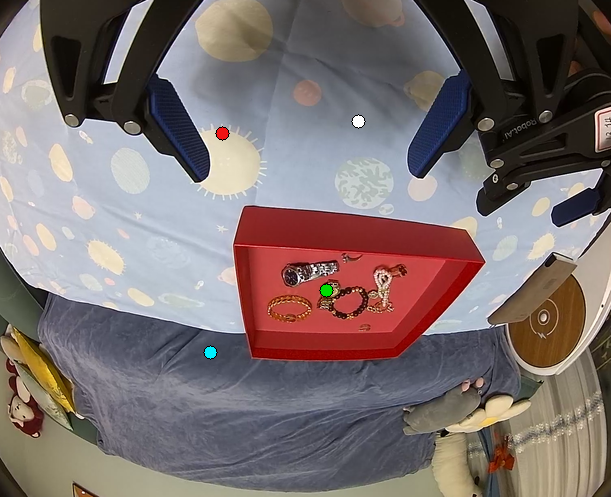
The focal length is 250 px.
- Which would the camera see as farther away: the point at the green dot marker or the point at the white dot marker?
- The more distant is the point at the green dot marker.
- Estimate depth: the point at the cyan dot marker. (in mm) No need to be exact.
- 707 millimetres from the camera.
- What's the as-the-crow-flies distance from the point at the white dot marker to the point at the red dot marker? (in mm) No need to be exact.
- approx 102 millimetres
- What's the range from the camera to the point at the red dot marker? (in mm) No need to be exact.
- The camera is 168 millimetres from the point at the red dot marker.
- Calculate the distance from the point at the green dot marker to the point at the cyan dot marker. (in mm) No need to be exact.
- ~595 millimetres
